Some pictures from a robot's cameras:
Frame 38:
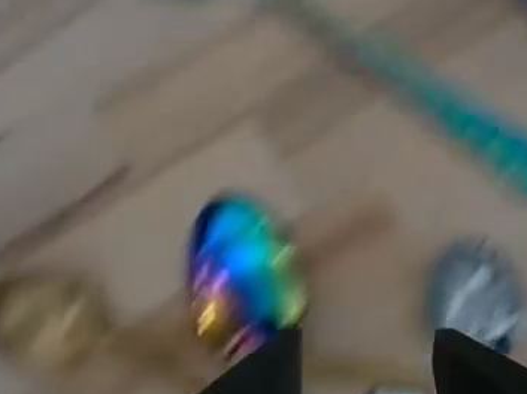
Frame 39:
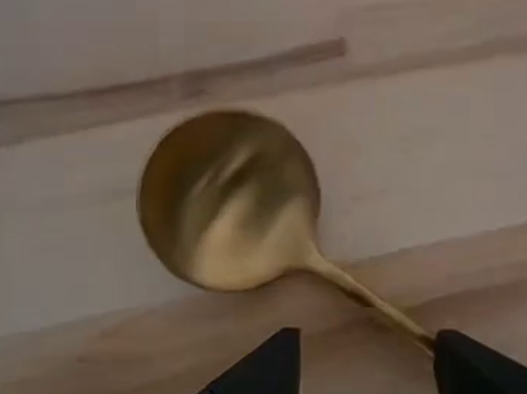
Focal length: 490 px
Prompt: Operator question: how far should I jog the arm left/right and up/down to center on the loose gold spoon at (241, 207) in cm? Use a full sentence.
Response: Depth aside, aligning with the loose gold spoon at (241, 207) needs a move of 2.9 centimeters to the left and 3.2 centimeters up.

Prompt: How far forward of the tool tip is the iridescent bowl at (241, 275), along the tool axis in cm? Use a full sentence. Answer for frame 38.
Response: The forward distance from the fingertips along the approach axis to the iridescent bowl at (241, 275) is 6.3 centimeters.

